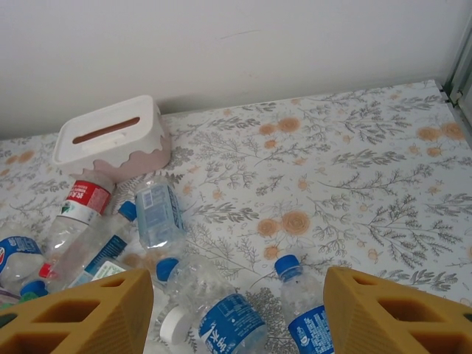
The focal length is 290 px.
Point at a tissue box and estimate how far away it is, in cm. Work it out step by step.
Position in the image: (120, 140)
Opposite edges: (55, 164), (164, 127)
Size in the image = √((164 − 55)² + (164 − 127)²) = 115 px
Actual size ≈ 19.6 cm
Depth = focal length × actual size ÷ size in the image = 290 × 19.6 ÷ 115 = 49.4 cm
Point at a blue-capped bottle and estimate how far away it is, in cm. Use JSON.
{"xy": [231, 328], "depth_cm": 29.4}
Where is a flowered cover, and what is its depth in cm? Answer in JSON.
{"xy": [352, 180], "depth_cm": 43.6}
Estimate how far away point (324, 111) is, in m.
0.54
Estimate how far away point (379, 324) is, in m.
0.06
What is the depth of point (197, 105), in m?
0.67
